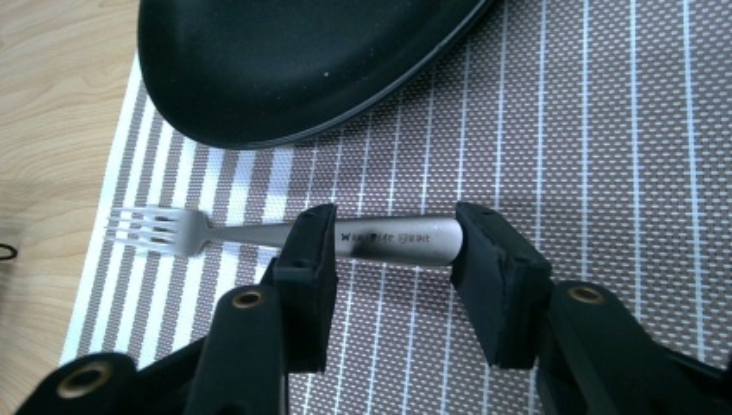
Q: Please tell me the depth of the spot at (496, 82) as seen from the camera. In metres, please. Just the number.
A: 0.13
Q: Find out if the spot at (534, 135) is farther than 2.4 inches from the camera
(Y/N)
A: Y
